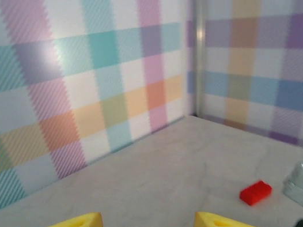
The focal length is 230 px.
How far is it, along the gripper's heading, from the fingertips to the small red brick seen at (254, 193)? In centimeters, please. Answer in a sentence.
Ignoring sideways offset, the small red brick seen at (254, 193) is ahead of the fingertips along the gripper's axis by 30.2 centimeters.
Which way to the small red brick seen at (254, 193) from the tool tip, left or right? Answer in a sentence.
Aligning the TCP with the small red brick seen at (254, 193) requires a shift to the right.
